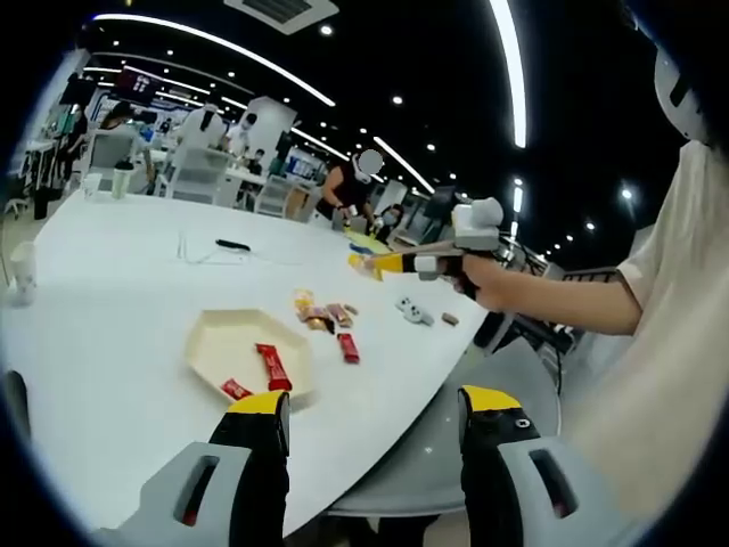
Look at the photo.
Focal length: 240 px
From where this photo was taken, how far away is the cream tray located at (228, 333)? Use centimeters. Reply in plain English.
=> The cream tray located at (228, 333) is at a depth of 35.2 cm.
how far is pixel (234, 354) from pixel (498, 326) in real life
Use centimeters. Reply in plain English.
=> Measured in 3D, the distance from pixel (498, 326) to pixel (234, 354) is 345.7 cm.
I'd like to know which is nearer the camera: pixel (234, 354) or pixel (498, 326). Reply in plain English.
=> Comparing pixel (234, 354) and pixel (498, 326), the smaller distance from the camera belongs to pixel (234, 354).
